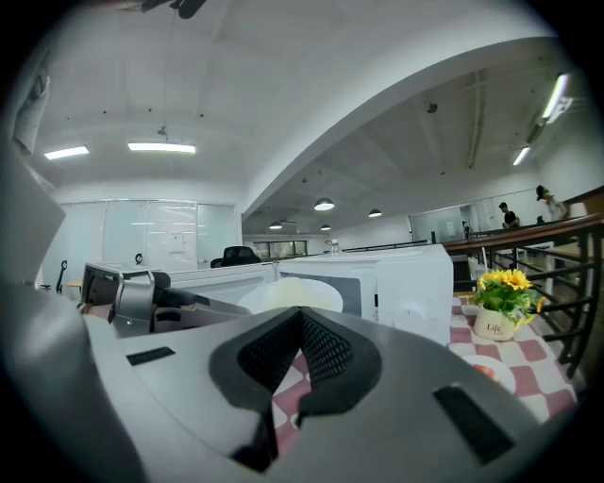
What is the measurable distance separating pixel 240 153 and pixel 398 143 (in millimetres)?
3508

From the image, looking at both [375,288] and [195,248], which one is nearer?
[375,288]

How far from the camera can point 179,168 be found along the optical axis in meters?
2.457

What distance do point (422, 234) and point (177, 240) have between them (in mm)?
6972

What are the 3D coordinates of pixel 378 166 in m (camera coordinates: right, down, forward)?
(1.935, -1.916, 3.187)

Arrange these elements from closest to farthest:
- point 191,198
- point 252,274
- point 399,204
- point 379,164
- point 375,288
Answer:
point 375,288 < point 252,274 < point 191,198 < point 379,164 < point 399,204

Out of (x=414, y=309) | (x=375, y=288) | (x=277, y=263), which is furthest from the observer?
(x=277, y=263)

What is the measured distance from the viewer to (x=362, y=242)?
5.337 meters

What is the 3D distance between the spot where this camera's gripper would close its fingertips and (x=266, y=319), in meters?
0.029

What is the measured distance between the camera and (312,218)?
5714 millimetres

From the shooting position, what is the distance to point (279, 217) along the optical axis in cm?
528.3

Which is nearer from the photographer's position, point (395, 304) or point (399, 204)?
point (395, 304)

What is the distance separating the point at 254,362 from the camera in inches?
2.29

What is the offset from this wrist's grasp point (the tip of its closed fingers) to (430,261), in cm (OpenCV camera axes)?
(15.3, -2.9, 2.5)

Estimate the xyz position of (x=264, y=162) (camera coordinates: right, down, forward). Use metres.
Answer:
(-0.692, -1.391, 2.310)

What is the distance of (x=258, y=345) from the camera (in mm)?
62

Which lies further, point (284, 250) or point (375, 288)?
point (284, 250)

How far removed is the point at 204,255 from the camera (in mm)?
2743

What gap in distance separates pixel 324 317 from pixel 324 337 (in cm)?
1.3

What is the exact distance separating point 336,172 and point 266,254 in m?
3.540

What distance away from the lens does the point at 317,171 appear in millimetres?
3354

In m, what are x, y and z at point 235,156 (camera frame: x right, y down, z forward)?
(-1.592, -1.981, 2.866)

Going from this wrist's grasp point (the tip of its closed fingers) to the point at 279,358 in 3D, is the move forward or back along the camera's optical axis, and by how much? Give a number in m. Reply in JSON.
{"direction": "back", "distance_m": 0.030}

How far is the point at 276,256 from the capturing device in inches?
206.30

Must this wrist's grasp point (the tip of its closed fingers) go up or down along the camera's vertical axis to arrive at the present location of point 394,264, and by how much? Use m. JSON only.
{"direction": "up", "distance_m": 0.022}

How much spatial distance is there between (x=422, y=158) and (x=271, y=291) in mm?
4386

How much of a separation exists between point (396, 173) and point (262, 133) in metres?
3.591
